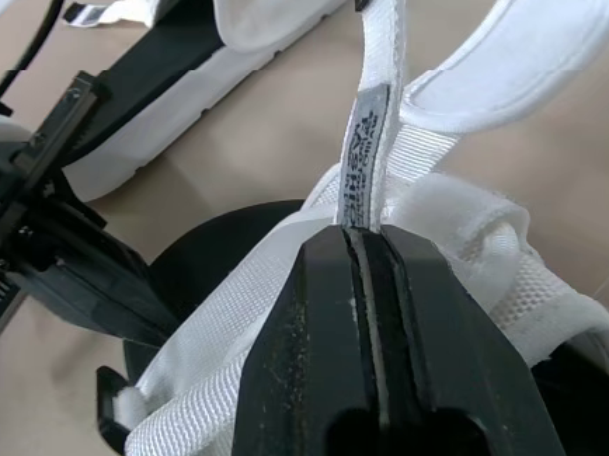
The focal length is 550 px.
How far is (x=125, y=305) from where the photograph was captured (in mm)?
184

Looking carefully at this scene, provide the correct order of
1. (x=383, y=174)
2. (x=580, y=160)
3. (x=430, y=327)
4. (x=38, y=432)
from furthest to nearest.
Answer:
1. (x=38, y=432)
2. (x=580, y=160)
3. (x=383, y=174)
4. (x=430, y=327)

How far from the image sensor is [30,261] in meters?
0.19

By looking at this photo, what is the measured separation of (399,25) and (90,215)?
0.16 m

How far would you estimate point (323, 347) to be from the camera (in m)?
0.06

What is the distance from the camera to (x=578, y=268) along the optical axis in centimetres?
15.3

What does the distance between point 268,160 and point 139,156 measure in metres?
0.07

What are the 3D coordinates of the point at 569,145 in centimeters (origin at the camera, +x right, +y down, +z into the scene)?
(8.6, -2.7, 17.6)

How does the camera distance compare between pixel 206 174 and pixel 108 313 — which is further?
pixel 206 174

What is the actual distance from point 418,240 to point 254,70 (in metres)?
0.23

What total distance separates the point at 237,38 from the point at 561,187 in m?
0.18

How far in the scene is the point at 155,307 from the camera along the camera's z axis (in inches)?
7.26

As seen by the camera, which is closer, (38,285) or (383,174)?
(383,174)

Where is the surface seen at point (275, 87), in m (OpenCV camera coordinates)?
(-0.015, -0.071, 0.274)

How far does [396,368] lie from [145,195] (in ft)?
0.75

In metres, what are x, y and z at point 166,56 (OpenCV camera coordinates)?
(-0.073, -0.090, 0.286)

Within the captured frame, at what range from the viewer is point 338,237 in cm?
8.5

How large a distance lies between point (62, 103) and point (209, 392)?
0.481ft

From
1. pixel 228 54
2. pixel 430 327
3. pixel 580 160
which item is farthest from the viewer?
pixel 228 54

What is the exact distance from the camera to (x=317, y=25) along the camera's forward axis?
0.29 m

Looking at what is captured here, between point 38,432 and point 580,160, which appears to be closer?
point 580,160

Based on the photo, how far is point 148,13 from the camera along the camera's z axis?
0.31 metres

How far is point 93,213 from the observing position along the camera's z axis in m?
0.22
